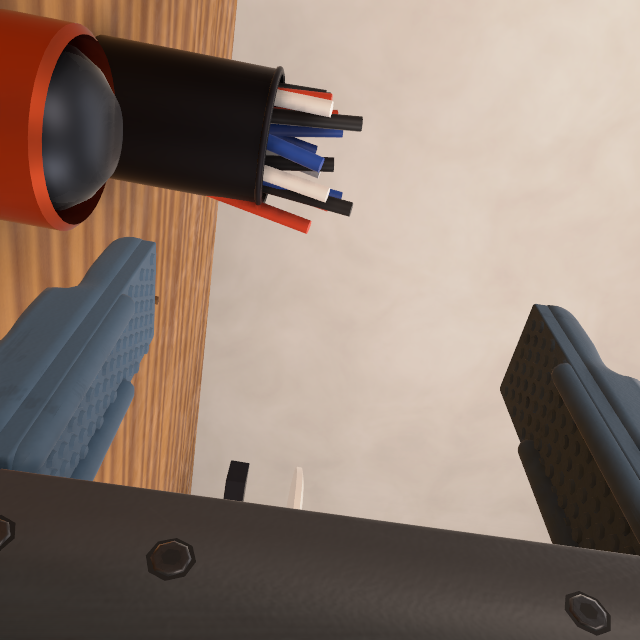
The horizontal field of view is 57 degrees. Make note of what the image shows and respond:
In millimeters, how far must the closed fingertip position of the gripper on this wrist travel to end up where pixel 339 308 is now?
2052

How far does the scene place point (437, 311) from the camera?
2.19 metres

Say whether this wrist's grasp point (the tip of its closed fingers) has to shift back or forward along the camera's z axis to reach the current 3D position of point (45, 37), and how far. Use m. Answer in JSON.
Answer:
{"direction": "forward", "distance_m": 0.101}

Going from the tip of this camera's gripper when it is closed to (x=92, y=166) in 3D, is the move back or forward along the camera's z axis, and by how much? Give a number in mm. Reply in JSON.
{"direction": "forward", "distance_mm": 131}

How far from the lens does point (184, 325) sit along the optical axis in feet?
3.32

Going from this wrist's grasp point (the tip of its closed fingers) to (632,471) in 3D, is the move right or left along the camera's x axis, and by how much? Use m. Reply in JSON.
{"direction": "right", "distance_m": 0.047}

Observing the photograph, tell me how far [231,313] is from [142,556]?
220.1 cm

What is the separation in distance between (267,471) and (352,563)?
264.9cm

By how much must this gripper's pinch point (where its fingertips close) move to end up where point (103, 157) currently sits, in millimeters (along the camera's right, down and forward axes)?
(-113, -81, 140)

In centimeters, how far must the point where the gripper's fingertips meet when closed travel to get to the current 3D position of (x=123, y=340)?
5.4

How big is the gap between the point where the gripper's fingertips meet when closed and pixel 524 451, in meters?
0.06

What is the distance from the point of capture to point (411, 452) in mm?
2528

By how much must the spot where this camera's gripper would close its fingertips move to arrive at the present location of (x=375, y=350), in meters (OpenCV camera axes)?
(0.211, 0.119, 2.133)

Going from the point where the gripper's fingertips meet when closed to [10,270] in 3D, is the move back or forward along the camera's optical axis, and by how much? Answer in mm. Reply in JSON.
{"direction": "forward", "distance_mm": 220}

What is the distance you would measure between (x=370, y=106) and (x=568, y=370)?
6.100 feet

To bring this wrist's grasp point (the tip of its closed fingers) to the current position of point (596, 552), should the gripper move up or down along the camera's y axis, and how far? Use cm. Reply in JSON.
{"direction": "down", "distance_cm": 2.7}

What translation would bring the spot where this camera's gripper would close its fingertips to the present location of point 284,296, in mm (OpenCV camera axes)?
(-137, -87, 2037)

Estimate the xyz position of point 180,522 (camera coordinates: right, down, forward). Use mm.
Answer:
(-15, 21, 62)

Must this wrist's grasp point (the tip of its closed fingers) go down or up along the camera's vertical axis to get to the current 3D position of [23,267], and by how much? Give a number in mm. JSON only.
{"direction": "up", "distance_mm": 35}

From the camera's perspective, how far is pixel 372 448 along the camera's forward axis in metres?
2.53
